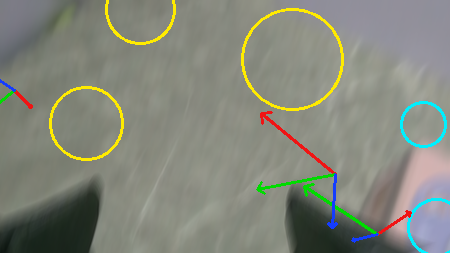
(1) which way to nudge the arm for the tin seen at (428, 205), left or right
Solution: right
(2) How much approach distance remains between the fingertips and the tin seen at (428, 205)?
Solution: 5.7 centimeters
